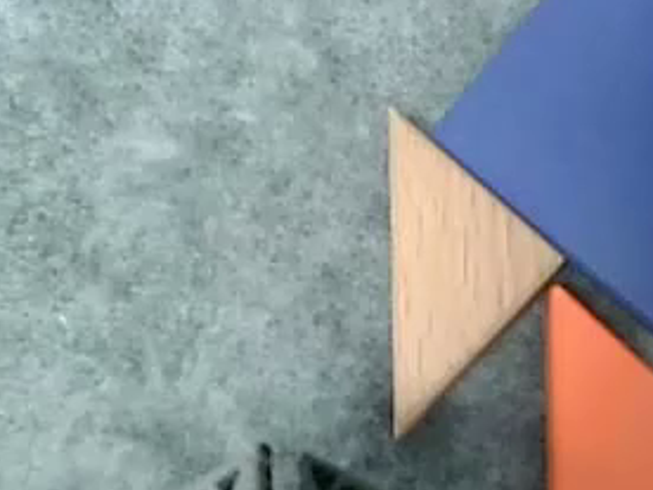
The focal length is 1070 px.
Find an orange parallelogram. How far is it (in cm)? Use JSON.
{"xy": [649, 488], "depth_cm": 12.8}
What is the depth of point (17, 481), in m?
0.139
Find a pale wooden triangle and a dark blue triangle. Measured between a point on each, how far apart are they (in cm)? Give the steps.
Pale wooden triangle: pixel (469, 261), depth ≈ 13.5 cm
Dark blue triangle: pixel (559, 126), depth ≈ 13.6 cm
Gap across the image ≈ 2.1 cm
Depth gap = 13.6 - 13.5 = 0.1 cm
Total distance = √(gap across the image² + depth gap²) = √(2.1² + 0.1²) = 2.1 cm
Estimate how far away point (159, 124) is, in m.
0.150
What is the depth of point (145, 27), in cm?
15.3
